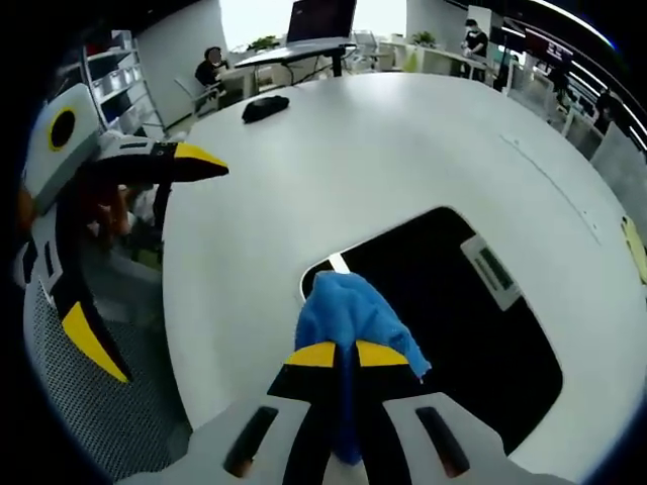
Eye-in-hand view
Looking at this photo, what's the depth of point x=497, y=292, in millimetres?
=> 138 mm.
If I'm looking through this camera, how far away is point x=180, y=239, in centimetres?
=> 19.5 cm.
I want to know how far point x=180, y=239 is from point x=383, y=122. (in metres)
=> 0.333 m.
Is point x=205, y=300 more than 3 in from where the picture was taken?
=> Yep.
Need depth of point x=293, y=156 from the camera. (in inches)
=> 10.0 in.
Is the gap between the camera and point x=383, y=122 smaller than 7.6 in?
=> Nope.
